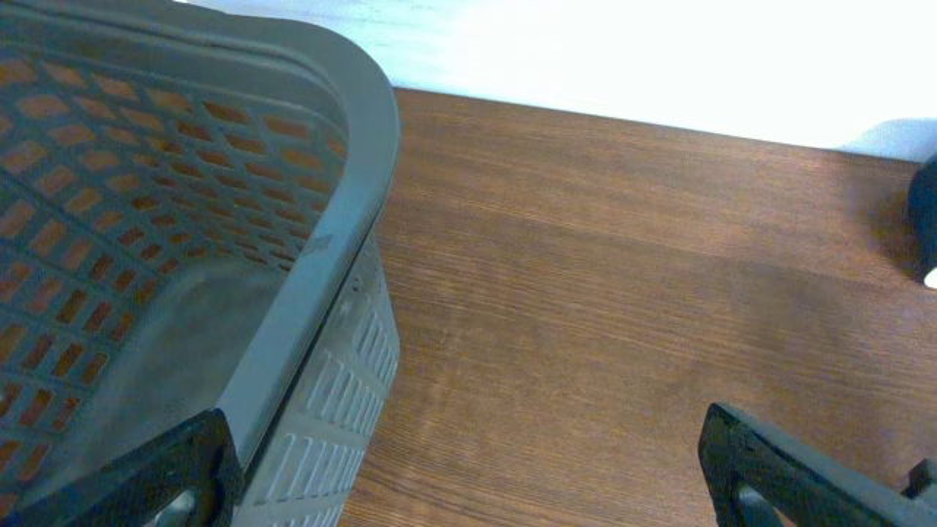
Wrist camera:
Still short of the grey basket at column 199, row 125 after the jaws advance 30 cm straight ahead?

nope

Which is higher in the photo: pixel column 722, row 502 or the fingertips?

the fingertips

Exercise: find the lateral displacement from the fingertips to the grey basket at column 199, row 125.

left by 0.15 m

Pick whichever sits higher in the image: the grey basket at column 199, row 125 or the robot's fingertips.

the grey basket at column 199, row 125

